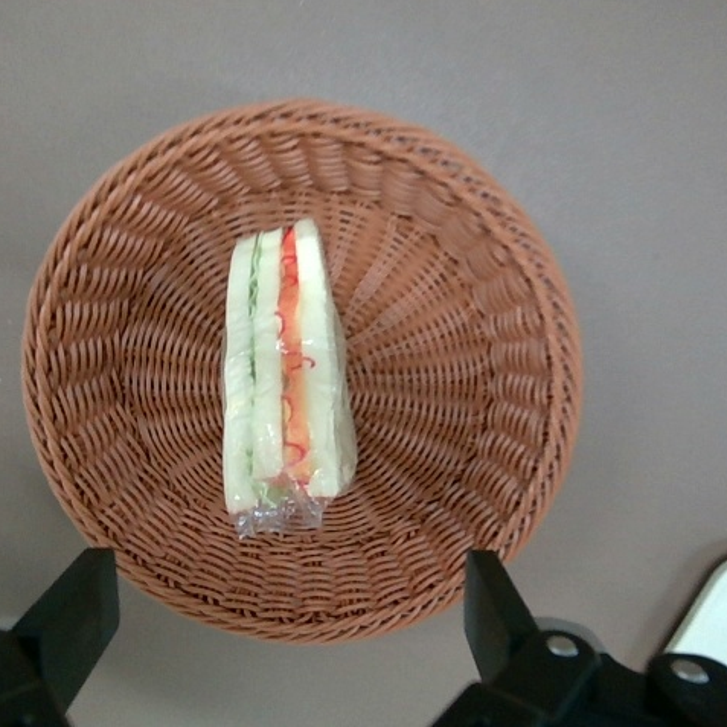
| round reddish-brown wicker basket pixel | (x=457, y=378) |
